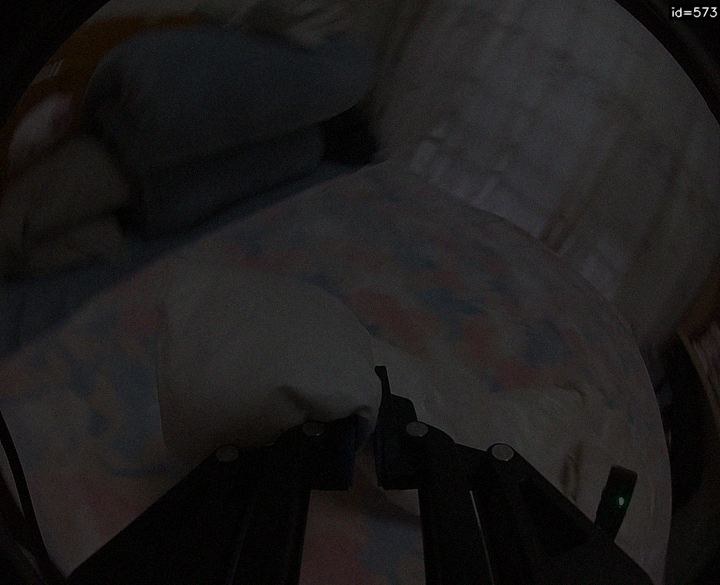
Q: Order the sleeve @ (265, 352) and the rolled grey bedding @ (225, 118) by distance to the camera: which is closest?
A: sleeve
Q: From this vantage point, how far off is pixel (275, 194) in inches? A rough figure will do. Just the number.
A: 23
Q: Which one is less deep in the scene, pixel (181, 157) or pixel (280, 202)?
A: pixel (181, 157)
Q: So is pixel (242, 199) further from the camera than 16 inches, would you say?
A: Yes.
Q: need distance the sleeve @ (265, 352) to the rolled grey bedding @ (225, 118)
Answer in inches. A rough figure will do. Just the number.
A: 17
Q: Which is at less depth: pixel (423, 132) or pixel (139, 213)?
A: pixel (139, 213)
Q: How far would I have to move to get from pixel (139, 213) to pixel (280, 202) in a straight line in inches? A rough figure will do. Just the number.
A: 12
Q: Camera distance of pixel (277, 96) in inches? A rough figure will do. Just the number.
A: 14
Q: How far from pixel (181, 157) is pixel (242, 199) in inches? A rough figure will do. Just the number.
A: 8
